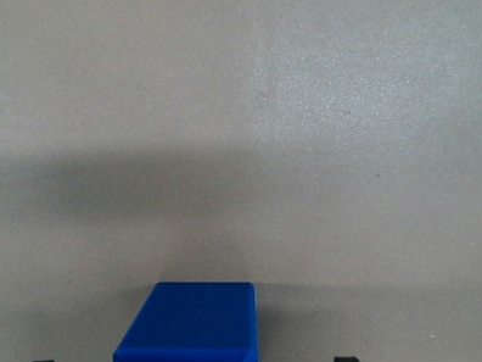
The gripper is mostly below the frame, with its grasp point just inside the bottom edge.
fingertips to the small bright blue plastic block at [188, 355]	8 mm
